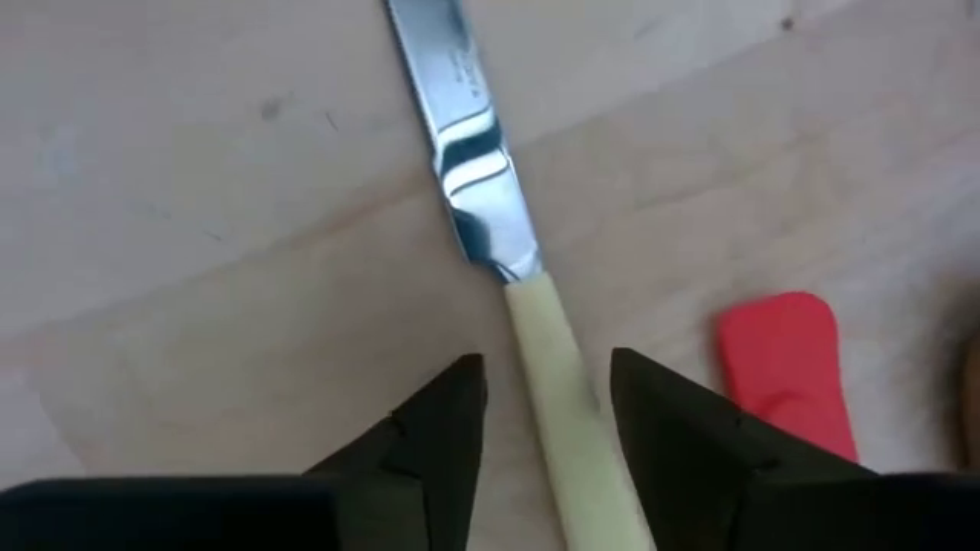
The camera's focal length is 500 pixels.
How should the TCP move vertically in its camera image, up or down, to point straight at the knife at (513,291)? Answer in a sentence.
Aiming the end effector at the knife at (513,291) requires, in the camera image, a move up.
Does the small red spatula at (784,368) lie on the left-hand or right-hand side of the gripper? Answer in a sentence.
Relative to the gripper, the small red spatula at (784,368) is on the right.
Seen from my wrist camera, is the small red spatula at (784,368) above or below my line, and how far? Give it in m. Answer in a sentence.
In the eye-in-hand camera, the up/down gap between the gripper's aim and the small red spatula at (784,368) is 0.002m down.
